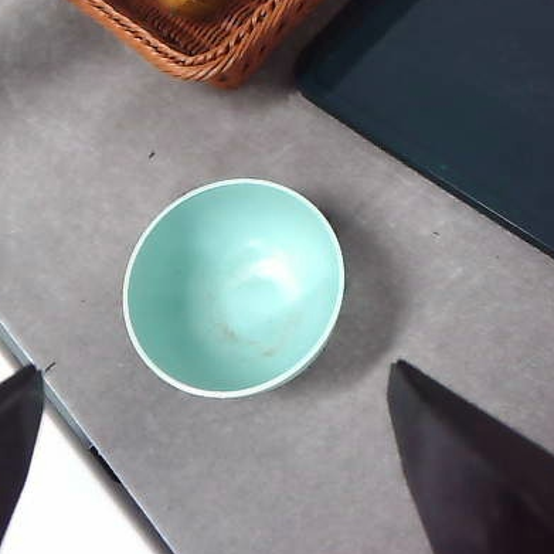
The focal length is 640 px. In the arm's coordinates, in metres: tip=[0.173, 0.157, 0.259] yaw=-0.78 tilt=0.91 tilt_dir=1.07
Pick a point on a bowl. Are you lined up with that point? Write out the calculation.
Bowl: pixel (233, 288)
Going straight down, the gripper lands at: (365, 503)
Gap right in the picture: about -0.066 m
Gap up in the picture: about 0.119 m
Picture right, in the arm's axes = (cos(yaw), sin(yaw)) = (cos(-0.78), sin(-0.78)) = (0.711, -0.703)
Picture up, in the arm's axes = (-sin(yaw), cos(yaw)) = (0.703, 0.711)
Move = gap right * picture right + gap up * picture up = -0.066 * (0.711, -0.703) + 0.119 * (0.703, 0.711) = (0.037, 0.131) m
Target = tip + move = (0.173, 0.157) + (0.037, 0.131) = (0.210, 0.288) m
Distance to move = sqrt(0.037^2 + 0.131^2) = 0.136 m
Lined up (within 0.02 m)? 0.136 >= 0.02, so no
